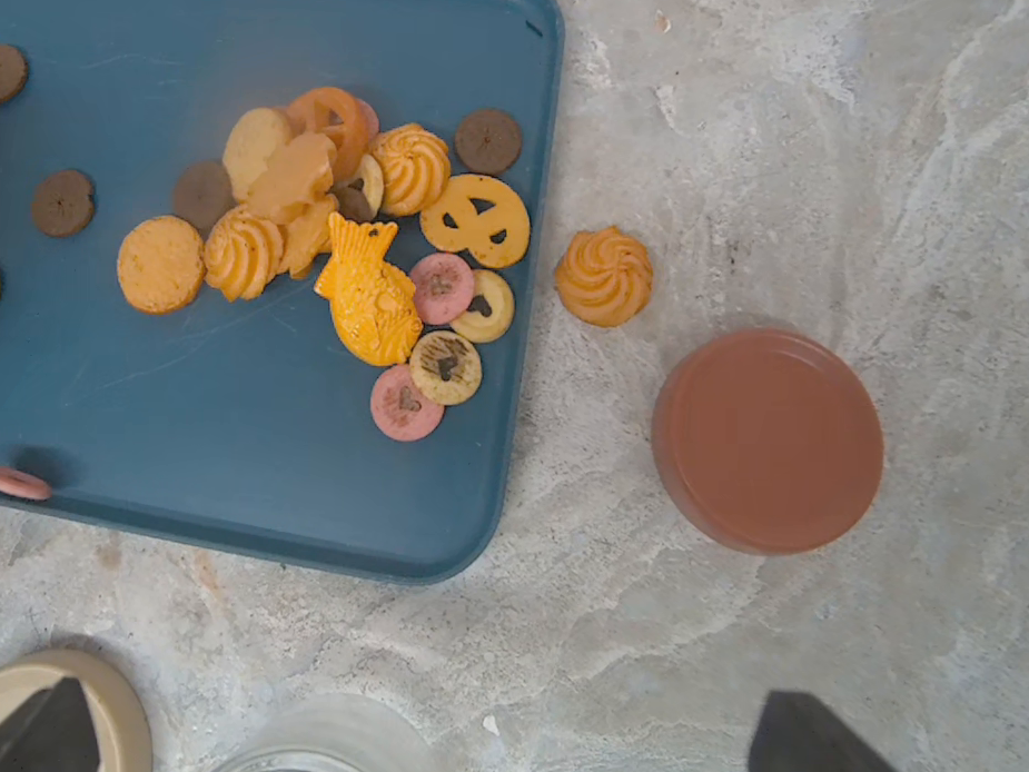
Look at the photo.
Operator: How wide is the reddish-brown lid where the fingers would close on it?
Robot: 8.6 centimetres
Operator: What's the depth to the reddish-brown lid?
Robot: 29.3 centimetres
